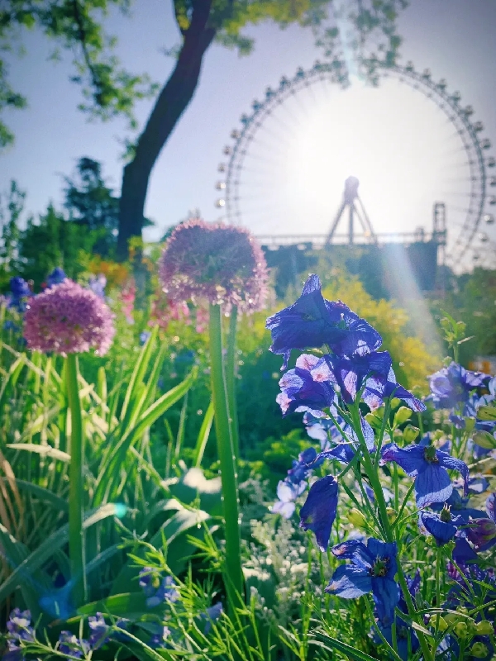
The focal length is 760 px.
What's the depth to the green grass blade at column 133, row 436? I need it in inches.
About 29.5 inches from the camera.
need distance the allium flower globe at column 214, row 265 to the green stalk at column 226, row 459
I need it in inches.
My estimate is 6.7 inches.
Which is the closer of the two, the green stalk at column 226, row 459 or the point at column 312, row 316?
The point at column 312, row 316.
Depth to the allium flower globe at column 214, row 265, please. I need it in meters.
About 0.673 meters.
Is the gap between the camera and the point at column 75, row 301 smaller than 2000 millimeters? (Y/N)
Y
